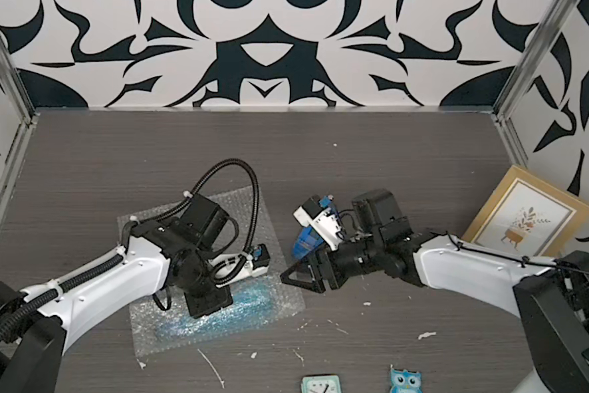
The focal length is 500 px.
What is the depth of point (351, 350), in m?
0.876
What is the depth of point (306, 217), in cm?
82.6
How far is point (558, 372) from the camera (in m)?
0.482
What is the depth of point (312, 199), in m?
0.823
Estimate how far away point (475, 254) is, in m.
0.601
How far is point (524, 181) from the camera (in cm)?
90.2
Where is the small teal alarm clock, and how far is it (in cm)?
(322, 392), 80.7 cm
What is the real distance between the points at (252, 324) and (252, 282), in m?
0.073
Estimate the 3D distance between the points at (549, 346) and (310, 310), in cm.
47.3
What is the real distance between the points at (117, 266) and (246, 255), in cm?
24.8
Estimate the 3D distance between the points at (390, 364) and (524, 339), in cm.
38.7
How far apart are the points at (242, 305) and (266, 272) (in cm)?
9.8
